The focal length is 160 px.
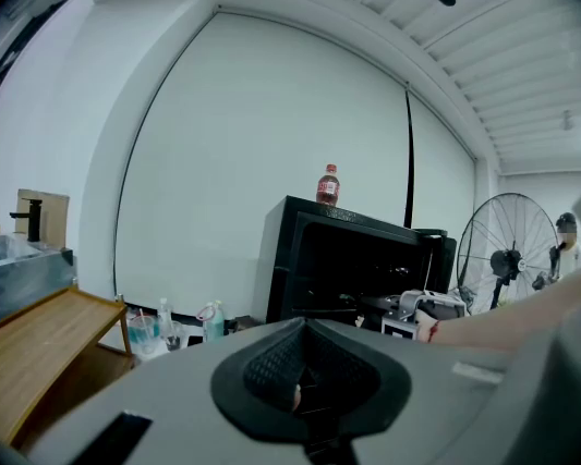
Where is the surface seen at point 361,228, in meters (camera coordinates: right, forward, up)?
(0.124, 0.272, 0.008)

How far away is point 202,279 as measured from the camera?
0.71 m

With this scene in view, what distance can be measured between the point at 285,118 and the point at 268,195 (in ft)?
1.46

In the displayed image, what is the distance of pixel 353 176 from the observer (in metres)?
0.91

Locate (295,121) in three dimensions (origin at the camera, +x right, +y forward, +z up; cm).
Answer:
(2.4, 80.6, 60.9)

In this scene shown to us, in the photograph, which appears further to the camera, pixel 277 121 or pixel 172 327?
pixel 277 121

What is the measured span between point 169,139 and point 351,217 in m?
0.90

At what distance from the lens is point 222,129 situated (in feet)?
2.34

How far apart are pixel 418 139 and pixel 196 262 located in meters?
1.86

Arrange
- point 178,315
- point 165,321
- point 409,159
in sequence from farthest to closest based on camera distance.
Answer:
point 409,159
point 178,315
point 165,321

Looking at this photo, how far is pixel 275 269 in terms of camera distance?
9.57 inches

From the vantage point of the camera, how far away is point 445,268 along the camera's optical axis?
0.28 meters

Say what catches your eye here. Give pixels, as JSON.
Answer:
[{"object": "fridge", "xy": [352, 271]}]

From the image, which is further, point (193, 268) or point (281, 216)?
point (193, 268)

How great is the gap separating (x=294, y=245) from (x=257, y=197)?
0.57 meters

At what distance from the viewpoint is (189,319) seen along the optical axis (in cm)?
73.8

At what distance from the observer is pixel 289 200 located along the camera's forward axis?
0.801ft

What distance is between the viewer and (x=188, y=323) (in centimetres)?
73.5
